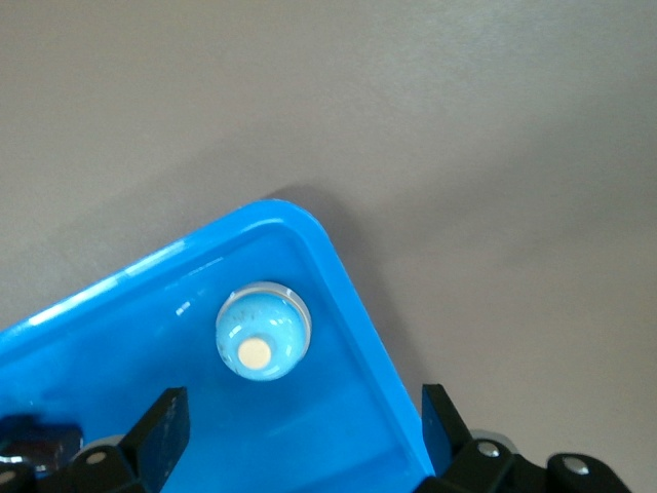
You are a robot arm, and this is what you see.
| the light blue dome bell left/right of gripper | left |
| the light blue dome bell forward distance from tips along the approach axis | 8.4 centimeters |
